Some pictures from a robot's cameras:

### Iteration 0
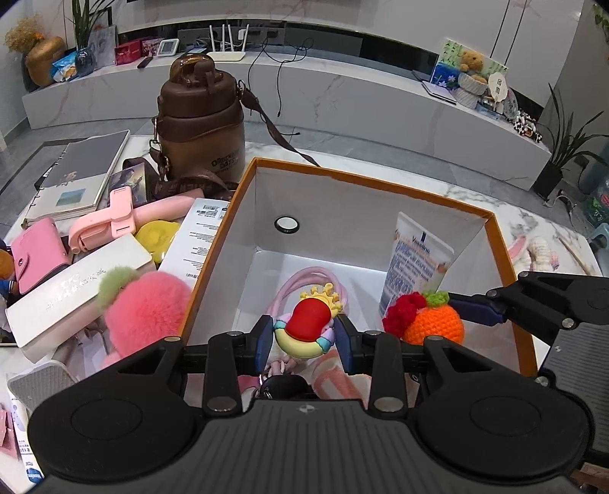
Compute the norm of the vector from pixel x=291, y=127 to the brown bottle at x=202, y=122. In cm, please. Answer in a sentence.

As the crow flies, pixel x=291, y=127 to the brown bottle at x=202, y=122 is 108.2cm.


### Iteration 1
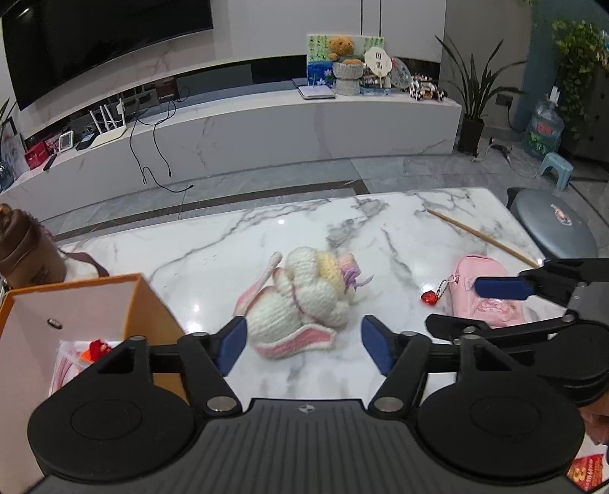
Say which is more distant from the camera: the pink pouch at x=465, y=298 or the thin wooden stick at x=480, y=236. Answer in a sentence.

Of the pink pouch at x=465, y=298 and the thin wooden stick at x=480, y=236, the one sitting further away is the thin wooden stick.

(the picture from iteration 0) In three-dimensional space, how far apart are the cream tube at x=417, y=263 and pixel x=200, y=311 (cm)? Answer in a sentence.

The segment joining the cream tube at x=417, y=263 and pixel x=200, y=311 has a length of 14.3cm.

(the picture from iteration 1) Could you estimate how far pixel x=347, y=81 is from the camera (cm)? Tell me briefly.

The depth of pixel x=347, y=81 is 113.0cm.

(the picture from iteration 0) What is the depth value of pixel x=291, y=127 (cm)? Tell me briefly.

The distance from the camera to pixel x=291, y=127 is 124.1cm.

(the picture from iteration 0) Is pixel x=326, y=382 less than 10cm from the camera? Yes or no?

No.

